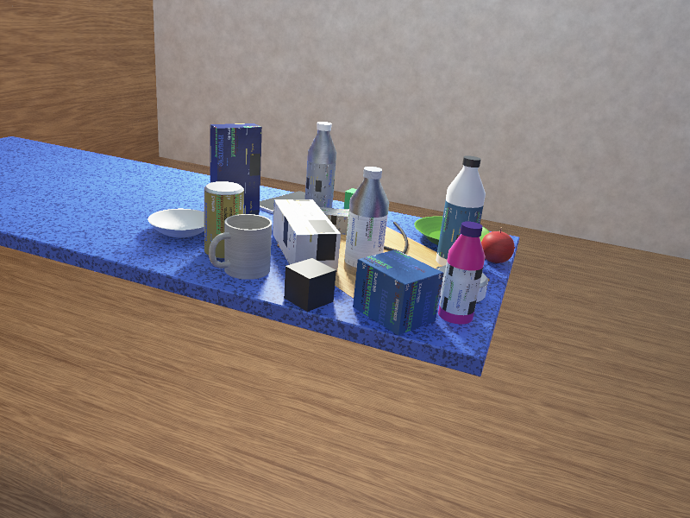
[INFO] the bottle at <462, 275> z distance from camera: 82.7 cm
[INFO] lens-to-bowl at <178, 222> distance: 112.2 cm
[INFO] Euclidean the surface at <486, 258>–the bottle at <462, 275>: 27.1 cm
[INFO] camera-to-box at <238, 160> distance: 114.4 cm
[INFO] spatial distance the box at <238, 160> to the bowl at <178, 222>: 16.8 cm
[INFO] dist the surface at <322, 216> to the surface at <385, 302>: 27.6 cm
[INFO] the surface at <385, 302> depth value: 81.4 cm
